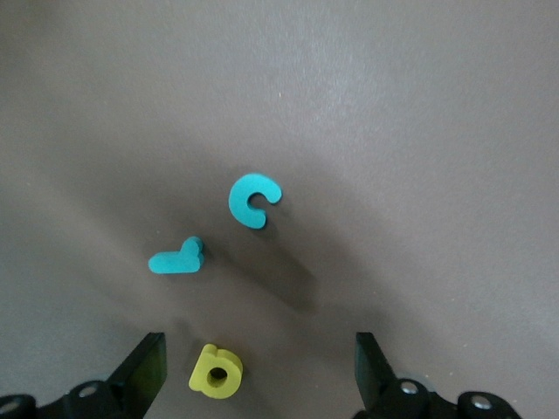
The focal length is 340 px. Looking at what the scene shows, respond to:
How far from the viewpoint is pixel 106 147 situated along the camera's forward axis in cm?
16.0

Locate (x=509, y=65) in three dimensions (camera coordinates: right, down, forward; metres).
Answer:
(0.101, -0.066, 0.148)

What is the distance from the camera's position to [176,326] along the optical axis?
0.176 metres

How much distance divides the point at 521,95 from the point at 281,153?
0.111m

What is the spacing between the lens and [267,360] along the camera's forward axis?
178 millimetres

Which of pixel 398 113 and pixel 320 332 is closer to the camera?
pixel 398 113

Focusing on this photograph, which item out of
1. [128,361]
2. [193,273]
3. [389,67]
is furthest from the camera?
[193,273]

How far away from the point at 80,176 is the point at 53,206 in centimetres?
2.1

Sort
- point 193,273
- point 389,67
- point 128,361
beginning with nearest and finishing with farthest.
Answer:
point 128,361 < point 389,67 < point 193,273

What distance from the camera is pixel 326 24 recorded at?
148 millimetres

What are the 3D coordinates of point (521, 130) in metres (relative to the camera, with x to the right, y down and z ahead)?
(0.109, -0.038, 0.153)

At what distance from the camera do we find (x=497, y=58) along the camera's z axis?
148mm

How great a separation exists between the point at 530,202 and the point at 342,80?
106 mm

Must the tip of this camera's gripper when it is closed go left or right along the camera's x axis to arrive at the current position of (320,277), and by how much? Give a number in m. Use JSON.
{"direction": "right", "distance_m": 0.029}

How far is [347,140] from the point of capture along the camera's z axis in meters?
0.156

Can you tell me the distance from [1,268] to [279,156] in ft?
0.503

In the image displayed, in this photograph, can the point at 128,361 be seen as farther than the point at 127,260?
No

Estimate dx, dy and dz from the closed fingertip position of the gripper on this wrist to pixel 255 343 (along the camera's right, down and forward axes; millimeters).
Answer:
(-4, 6, 12)

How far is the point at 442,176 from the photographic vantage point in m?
0.158

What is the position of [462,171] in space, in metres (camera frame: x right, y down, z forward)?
(0.084, -0.020, 0.157)

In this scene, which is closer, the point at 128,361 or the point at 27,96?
the point at 128,361

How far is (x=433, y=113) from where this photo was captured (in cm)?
15.3

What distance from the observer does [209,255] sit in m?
0.168

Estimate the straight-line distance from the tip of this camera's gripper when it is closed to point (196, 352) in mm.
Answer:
39

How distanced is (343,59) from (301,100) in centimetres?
2.6

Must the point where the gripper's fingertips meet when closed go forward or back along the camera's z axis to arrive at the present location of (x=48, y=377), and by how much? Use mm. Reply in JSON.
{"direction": "forward", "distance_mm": 19}

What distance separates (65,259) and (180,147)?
0.084m
